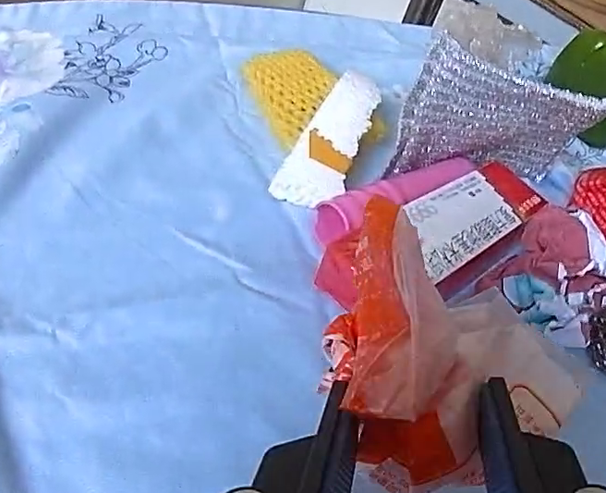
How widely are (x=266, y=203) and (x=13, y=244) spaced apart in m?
0.120

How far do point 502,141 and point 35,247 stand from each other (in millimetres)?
244

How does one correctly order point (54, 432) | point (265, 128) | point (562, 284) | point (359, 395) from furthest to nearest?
point (265, 128)
point (562, 284)
point (54, 432)
point (359, 395)

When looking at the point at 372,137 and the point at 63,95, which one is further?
the point at 372,137

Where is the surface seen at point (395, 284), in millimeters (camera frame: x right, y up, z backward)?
(19, -8, -118)

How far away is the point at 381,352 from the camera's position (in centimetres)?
11.0

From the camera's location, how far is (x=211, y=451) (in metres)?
0.183

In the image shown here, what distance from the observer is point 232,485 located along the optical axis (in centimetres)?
17.6

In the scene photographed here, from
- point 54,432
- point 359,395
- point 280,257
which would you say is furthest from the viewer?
point 280,257

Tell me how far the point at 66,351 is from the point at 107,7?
0.252 meters

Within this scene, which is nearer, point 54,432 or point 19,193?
point 54,432

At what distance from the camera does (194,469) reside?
0.177 m

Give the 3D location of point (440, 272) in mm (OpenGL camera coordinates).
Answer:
(57, -11, -232)

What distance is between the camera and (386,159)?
0.318 meters

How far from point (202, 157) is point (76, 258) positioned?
88 millimetres

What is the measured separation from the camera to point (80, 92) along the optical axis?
11.44 inches

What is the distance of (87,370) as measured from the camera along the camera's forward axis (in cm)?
19.2

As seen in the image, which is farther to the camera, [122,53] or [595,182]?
[122,53]

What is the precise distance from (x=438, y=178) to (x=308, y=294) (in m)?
0.096

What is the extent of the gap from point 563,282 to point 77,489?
203 mm

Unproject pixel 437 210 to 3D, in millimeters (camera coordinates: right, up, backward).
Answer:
(62, 17, -260)

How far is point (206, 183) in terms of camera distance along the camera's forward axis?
0.892ft

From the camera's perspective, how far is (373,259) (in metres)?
0.122
